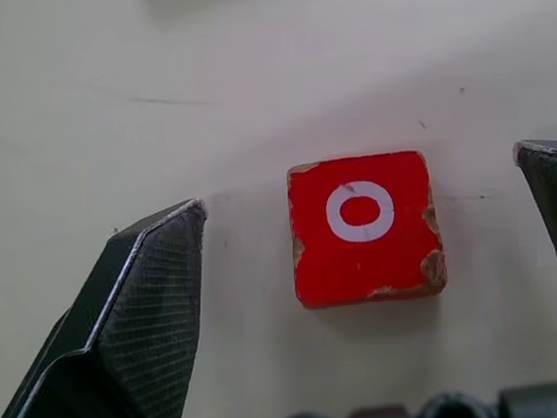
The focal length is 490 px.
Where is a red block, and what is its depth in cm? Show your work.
Location: (366, 242)
Edge pixels: (357, 157), (372, 299)
Size in the image = sqrt((372 - 357)^2 + (299 - 157)^2) = 143 px
Physical size: about 3.0 cm
Depth = focal length * physical size / size in the image = 490 * 3.0 / 143 = 10.3 cm
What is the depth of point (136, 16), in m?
0.140
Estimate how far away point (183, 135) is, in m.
0.127
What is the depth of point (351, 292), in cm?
9.7
